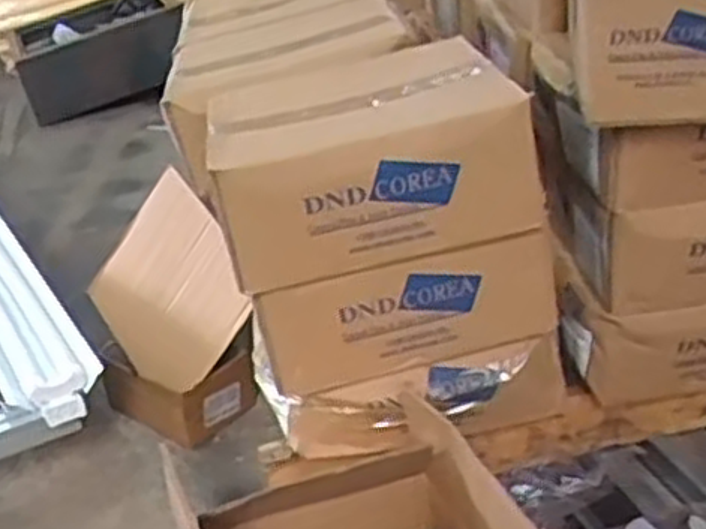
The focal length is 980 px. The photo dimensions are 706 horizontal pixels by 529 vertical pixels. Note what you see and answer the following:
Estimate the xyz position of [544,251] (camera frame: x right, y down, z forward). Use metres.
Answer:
(0.197, -0.014, 1.020)

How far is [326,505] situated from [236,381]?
0.309 meters

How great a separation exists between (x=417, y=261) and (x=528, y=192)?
0.125 metres

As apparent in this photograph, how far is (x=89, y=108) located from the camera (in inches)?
99.70

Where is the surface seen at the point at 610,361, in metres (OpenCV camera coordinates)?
(0.293, 0.111, 1.130)

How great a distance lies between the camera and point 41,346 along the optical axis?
128.1 centimetres

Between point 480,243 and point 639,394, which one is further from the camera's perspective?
point 639,394

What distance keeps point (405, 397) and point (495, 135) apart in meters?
0.302

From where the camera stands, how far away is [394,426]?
1.069 meters

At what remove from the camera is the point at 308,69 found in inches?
44.20

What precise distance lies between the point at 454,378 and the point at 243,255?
0.883 feet

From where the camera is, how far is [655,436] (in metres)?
1.216

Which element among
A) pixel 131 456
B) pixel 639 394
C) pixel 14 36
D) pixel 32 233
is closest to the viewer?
pixel 639 394

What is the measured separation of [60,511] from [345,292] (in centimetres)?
55.5

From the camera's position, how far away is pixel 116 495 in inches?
50.43

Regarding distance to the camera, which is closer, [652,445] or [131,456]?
[652,445]

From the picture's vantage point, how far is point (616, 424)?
3.925 ft

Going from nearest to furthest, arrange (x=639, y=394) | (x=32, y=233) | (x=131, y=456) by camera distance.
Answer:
(x=639, y=394)
(x=131, y=456)
(x=32, y=233)

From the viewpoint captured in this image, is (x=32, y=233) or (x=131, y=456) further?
(x=32, y=233)

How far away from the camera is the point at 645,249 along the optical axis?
1.048 meters

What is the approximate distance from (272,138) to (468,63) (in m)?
0.235

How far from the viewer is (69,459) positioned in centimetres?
136.2

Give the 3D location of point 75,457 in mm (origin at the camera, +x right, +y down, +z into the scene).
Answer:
(-391, 272, 1364)
